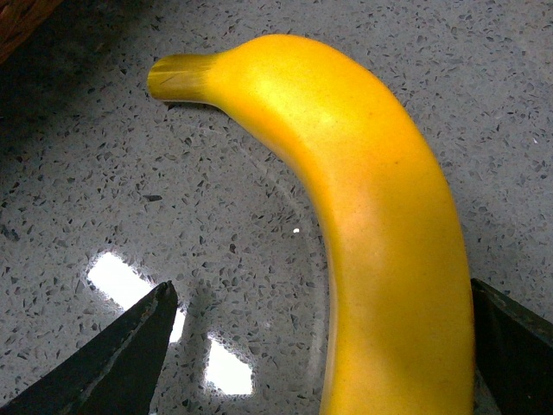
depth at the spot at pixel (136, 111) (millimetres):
135
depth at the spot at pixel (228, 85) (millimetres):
110
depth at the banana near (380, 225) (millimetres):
84
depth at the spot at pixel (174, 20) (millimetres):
148
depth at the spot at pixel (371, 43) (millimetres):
142
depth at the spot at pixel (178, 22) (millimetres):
148
